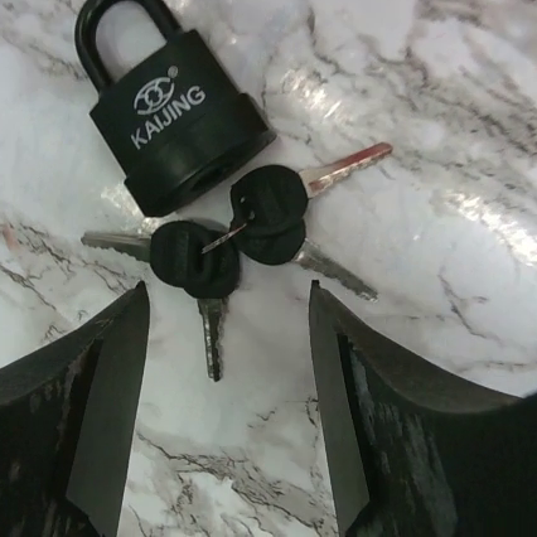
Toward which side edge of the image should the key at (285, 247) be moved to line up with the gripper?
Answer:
left
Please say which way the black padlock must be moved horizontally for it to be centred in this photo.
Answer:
right
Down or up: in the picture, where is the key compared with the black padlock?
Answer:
down
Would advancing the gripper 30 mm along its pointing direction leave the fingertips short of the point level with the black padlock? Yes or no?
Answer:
Yes
